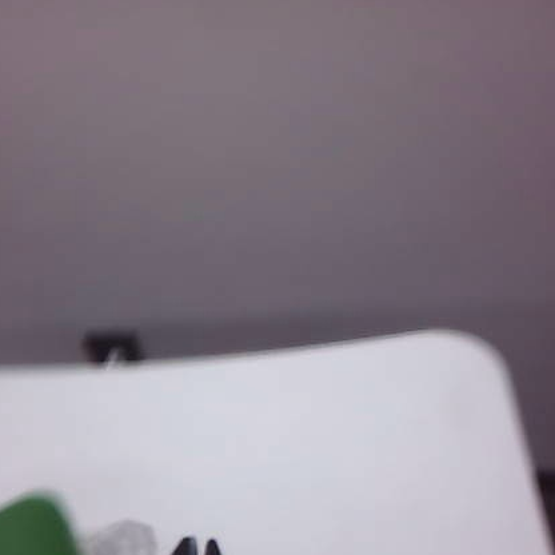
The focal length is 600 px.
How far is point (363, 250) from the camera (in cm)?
79.1
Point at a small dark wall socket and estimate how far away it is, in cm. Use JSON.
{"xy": [106, 347], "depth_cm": 99.0}
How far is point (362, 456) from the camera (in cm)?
41.9
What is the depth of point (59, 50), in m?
0.666
